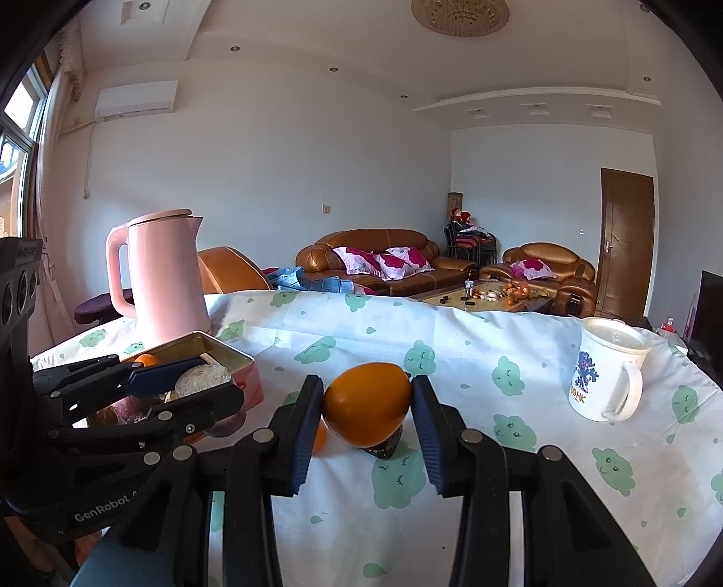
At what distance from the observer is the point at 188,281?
1.249ft

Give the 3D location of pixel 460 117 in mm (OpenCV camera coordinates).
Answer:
(1506, -3063, 3417)

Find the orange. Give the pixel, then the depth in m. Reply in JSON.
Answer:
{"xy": [366, 403], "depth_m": 0.106}

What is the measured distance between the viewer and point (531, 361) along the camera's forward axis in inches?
12.55

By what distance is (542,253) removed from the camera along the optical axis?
309.6 cm

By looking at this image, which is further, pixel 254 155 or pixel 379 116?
pixel 379 116

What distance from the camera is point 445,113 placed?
3341 millimetres

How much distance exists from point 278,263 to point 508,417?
2.746 meters

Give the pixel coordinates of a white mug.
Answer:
[608, 368]

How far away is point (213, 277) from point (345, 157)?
2.413m

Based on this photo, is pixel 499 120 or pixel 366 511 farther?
pixel 499 120

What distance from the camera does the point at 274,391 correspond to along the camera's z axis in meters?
0.301

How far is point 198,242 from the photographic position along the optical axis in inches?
83.92

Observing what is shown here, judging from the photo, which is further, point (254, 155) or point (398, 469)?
point (254, 155)

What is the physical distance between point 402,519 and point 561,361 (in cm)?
29.8

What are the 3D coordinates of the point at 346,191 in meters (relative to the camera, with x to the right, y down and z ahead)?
(-0.215, -1.415, 3.057)

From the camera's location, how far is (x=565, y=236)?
307.8 cm

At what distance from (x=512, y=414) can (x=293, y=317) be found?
1.153 ft

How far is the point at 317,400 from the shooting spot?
10.8 cm
